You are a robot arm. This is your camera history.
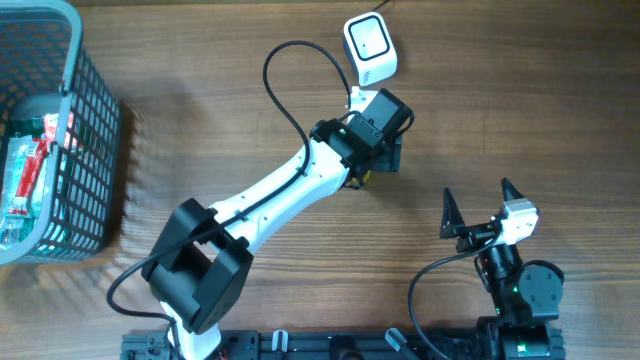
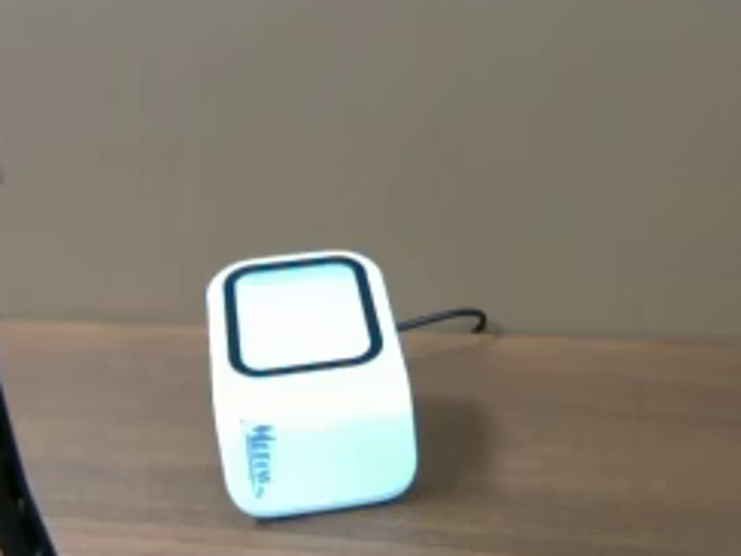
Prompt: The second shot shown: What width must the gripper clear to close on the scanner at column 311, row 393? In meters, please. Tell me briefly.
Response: Approximately 0.09 m.

